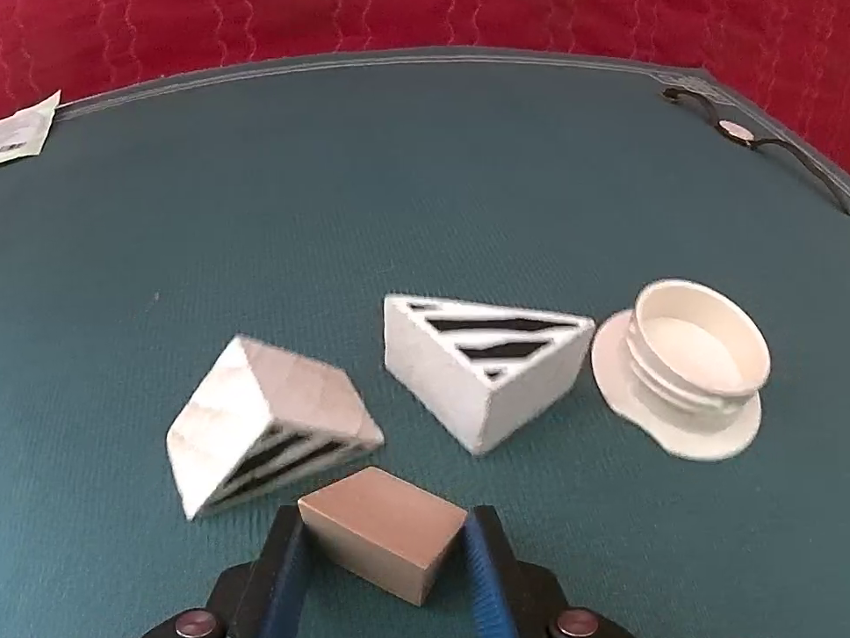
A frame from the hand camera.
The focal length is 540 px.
To push the plain wooden block at 386,529 toward the paper slip at 16,136, which side of the plain wooden block at 386,529 does my hand go on, right or left, from the camera's view?
right
To push the paper slip at 16,136 toward the plain wooden block at 386,529, which side of the paper slip at 16,136 does my hand go on, right or left, from the camera's view?
left
If a function returns true when its first argument is farther from the camera, does `check(the plain wooden block at 386,529, the paper slip at 16,136)` return true?
no
Suppose a haze effect is added that grows stronger toward the top of the picture; which of the plain wooden block at 386,529 or the paper slip at 16,136 looks hazier?
the paper slip
Suppose the image is rotated 180 degrees. Which of the paper slip at 16,136 or the plain wooden block at 386,529 would end up nearer the bottom edge?
the paper slip
Suppose you skip the plain wooden block at 386,529 except when it is farther from the camera than the paper slip at 16,136. Do you skip the plain wooden block at 386,529?
yes
